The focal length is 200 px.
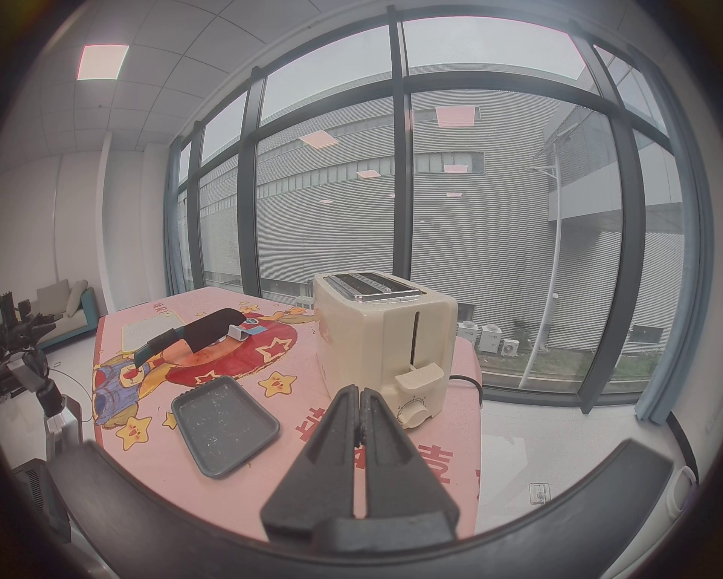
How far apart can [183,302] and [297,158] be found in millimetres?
1354

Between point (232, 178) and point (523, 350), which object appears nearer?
point (523, 350)

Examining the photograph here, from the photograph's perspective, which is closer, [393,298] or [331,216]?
[393,298]

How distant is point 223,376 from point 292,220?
4.863ft

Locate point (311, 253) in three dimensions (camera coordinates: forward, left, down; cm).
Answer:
(150.0, 38.5, -28.0)

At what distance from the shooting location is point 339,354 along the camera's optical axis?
0.200m

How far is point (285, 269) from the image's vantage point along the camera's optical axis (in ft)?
5.458

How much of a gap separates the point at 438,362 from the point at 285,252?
165.9 centimetres

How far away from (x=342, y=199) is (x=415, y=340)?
1.305 m

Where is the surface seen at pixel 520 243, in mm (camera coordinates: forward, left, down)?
(868, -872, -248)

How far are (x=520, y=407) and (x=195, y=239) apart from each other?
3.985 metres

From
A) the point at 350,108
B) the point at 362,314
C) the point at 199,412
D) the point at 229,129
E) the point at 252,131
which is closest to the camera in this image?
the point at 362,314

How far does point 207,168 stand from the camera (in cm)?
189.4

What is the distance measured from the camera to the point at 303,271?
1.576m

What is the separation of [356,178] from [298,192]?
1.737 feet

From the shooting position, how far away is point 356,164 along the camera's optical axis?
118.1cm

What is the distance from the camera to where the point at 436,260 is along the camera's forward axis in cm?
109.7

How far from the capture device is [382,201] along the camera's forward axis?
1163 mm

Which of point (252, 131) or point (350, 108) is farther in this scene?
point (252, 131)

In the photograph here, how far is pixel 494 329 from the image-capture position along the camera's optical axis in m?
1.030

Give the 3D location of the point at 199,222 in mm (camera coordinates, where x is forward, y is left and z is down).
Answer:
(2248, 2333, -963)

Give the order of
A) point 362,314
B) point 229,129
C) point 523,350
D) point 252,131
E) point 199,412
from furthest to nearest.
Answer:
point 229,129 → point 252,131 → point 523,350 → point 199,412 → point 362,314

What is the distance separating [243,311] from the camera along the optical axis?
1.894 feet
